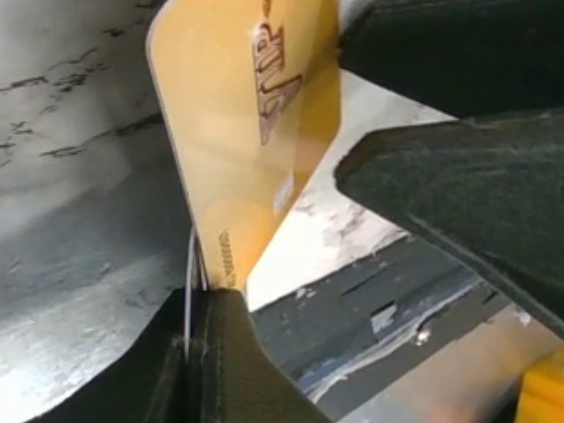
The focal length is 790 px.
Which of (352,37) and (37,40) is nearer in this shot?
(37,40)

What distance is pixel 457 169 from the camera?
125 mm

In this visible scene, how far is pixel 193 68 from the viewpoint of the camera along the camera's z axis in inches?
4.15

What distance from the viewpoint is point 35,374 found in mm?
159

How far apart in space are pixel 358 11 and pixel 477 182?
4.8 cm

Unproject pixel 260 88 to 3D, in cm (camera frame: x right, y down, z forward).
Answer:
(-0.4, -2.0, 12.9)

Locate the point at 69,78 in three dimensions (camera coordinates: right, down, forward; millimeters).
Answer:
(-31, -19, 112)

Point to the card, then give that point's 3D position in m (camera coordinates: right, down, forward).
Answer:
(262, 88), at (-0.003, -0.020, 0.130)

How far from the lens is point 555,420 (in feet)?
2.460

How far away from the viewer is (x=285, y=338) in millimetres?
249

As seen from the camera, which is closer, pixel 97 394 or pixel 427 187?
pixel 97 394

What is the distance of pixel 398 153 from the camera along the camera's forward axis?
12.4 cm

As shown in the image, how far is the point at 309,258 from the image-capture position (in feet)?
0.719

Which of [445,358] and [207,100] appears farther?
[445,358]

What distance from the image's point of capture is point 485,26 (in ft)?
0.499

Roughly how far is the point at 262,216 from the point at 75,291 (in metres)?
0.039

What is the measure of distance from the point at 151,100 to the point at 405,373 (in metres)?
0.291

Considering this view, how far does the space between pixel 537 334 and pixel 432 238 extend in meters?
0.585
